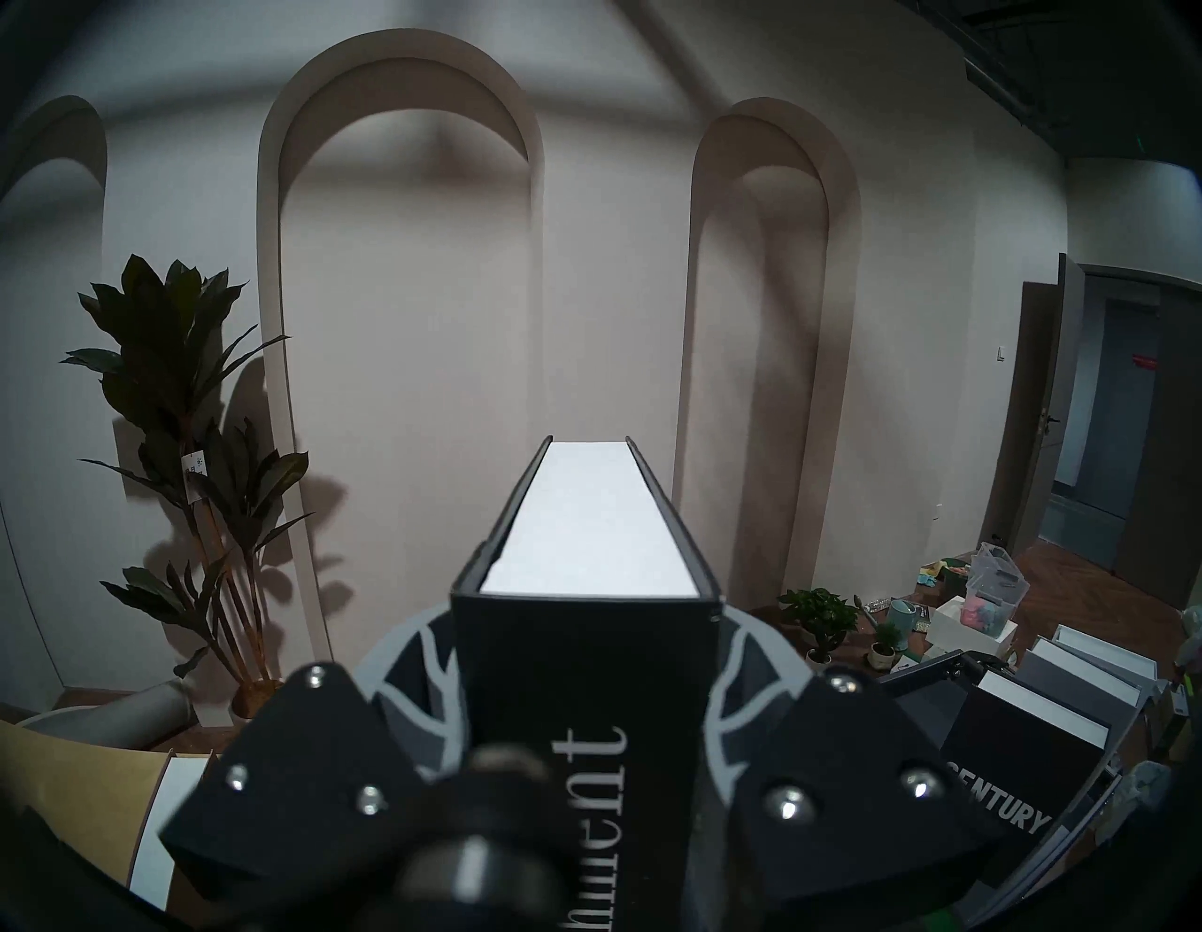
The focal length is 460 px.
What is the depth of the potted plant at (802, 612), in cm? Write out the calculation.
Physical span ≈ 31.8 cm
Edges: (781, 596), (842, 642)
Span in the image = √((842 - 781)² + (642 - 596)²) = 76 px
Depth = focal length × physical span / span in the image = 460 × 31.8 / 76 = 192.5 cm
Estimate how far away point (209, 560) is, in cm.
115.6
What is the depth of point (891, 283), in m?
1.77
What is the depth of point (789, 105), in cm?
144.9
